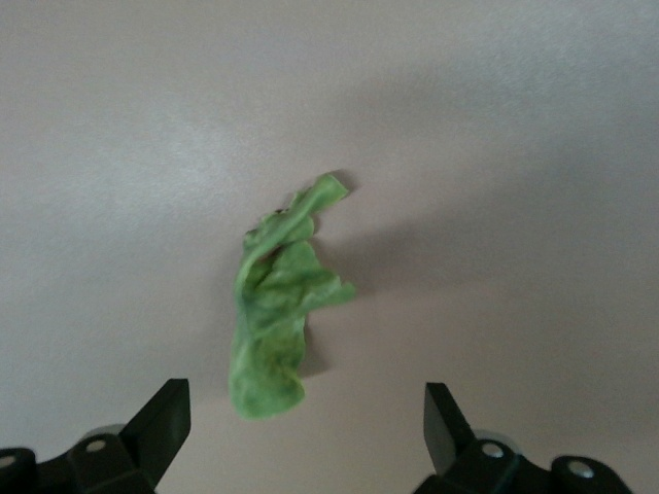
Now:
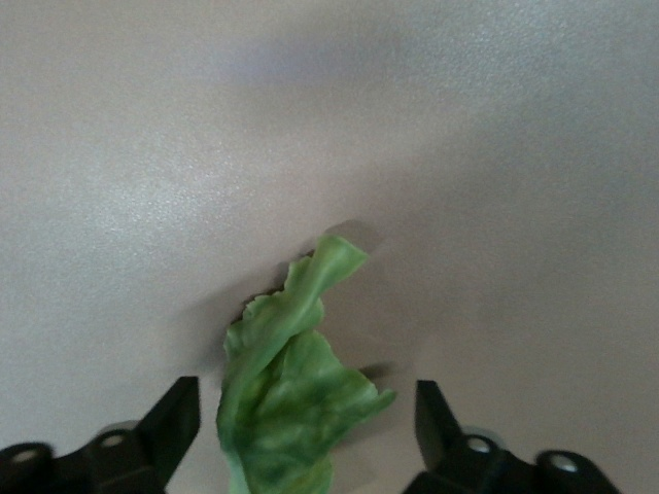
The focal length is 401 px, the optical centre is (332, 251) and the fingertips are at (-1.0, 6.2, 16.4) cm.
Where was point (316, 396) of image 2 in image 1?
[300, 280]
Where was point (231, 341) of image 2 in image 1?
[246, 240]
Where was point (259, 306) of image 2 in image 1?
[269, 218]
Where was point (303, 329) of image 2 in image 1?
[297, 238]
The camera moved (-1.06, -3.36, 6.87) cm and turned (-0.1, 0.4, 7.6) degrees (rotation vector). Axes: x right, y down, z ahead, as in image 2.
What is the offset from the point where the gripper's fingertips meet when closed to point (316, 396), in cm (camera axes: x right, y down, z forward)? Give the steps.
Match in image 1: (300, 280)
Lens distortion: small
With the camera's turn undone = (300, 280) rotated by (0.1, -0.4, -7.6) degrees = (301, 283)
Parallax in y = 283 - 396 = -113 px
Pixels from centre = 283 - 251 = 32 px
Depth = (focal length × move down - pixels from centre × move ahead) / parallax = (401 × (-3.36) - 32 × 6.87) / (-113) = (-1347.36 - 219.84) / (-113) = -1567.2 / (-113) = 13.9 cm
Right of the camera = (x - centre x) × depth / focal length = (316 - 332) × 13.9 / 401 = -0.6 cm
Down from the camera = (y - centre y) × depth / focal length = (396 - 251) × 13.9 / 401 = 5.0 cm
From the fingertips = (right, down, depth) - fingertips = (-0.6, 5.0, 13.9) - (-1.0, 6.2, 16.4) = (0.4, -1.2, -2.5) cm
Between the fingers? maybe
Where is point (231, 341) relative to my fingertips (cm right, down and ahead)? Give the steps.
Match in image 1: (246, 240)
Lens distortion: small
With the camera's turn undone = (246, 240) rotated by (0.1, -0.4, -7.6) degrees = (242, 251)
Parallax in y = 251 - 341 = -90 px
Pixels from centre = 251 - 251 = 0 px
Depth = (focal length × move down - pixels from centre × move ahead) / parallax = (401 × (-3.36) - 0 × 6.87) / (-90) = (-1347.36 - 0) / (-90) = -1347.36 / (-90) = 15.0 cm
Right of the camera = (x - centre x) × depth / focal length = (231 - 332) × 15.0 / 401 = -3.8 cm
Down from the camera = (y - centre y) × depth / focal length = (341 - 251) × 15.0 / 401 = 3.4 cm
From the fingertips = (right, down, depth) - fingertips = (-3.8, 3.4, 15.0) - (-1.0, 6.2, 16.4) = (-2.8, -2.8, -1.4) cm
Between the fingers? no
